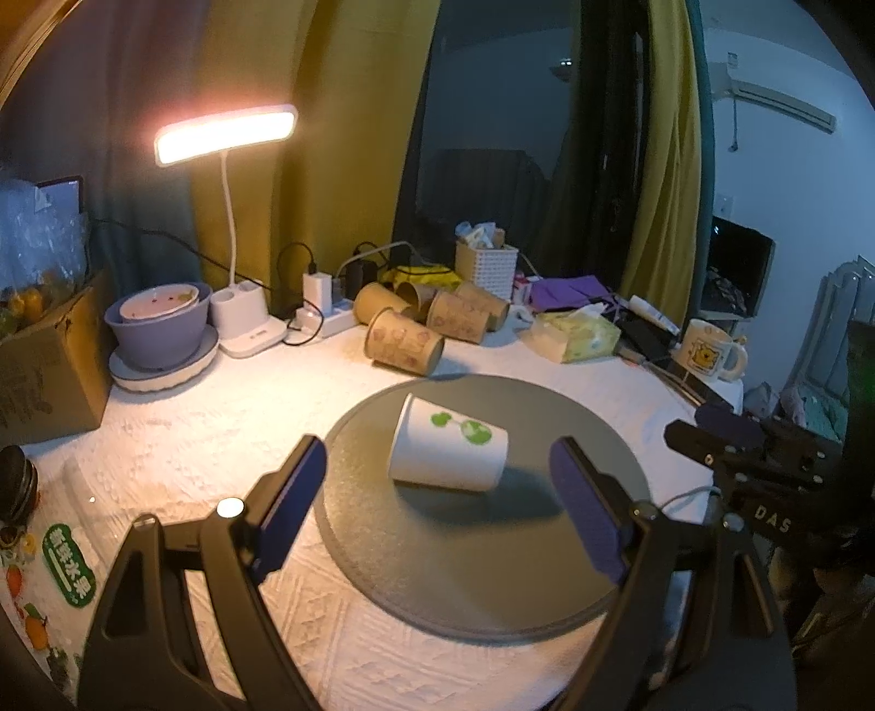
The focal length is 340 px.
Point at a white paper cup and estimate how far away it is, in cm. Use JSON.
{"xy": [444, 448], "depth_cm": 22.3}
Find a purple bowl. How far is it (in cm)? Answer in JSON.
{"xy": [156, 344], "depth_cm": 29.6}
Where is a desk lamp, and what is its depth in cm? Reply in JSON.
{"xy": [244, 324], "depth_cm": 43.1}
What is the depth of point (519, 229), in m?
0.958
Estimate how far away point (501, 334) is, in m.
0.548
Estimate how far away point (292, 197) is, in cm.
44.0
